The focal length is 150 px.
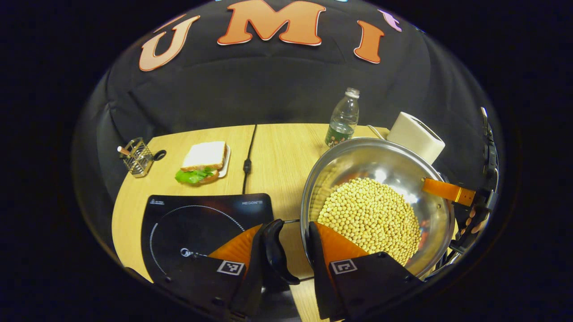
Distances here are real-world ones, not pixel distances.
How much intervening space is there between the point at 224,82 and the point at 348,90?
41.0 cm

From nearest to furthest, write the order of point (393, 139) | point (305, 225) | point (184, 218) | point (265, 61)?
1. point (305, 225)
2. point (184, 218)
3. point (265, 61)
4. point (393, 139)

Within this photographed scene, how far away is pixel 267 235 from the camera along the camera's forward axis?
10.8 cm

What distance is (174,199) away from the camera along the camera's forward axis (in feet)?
0.656

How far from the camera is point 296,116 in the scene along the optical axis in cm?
55.8

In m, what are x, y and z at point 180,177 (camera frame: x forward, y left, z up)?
(0.259, 0.240, -0.035)

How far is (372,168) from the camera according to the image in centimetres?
22.3

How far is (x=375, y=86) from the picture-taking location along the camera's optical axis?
0.455 meters

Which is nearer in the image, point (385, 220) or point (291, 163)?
point (385, 220)

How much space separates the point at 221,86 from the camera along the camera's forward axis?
40.5 cm

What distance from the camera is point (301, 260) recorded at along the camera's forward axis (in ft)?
0.606

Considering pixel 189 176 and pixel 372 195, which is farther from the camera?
pixel 189 176

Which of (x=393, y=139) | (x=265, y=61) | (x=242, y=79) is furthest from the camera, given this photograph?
(x=393, y=139)

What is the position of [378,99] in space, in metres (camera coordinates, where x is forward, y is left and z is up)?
(0.513, -0.439, 0.345)

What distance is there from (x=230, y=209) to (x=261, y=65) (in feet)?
1.599

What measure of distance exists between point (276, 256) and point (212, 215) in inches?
6.09

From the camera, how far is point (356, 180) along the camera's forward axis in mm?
225

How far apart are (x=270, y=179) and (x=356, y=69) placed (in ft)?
1.860

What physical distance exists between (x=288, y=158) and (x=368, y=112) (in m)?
0.506

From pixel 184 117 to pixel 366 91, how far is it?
796 millimetres

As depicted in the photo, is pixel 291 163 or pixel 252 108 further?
pixel 252 108

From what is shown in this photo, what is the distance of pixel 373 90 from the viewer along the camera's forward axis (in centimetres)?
47.2

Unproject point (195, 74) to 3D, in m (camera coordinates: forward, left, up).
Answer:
(0.334, 0.323, 0.362)
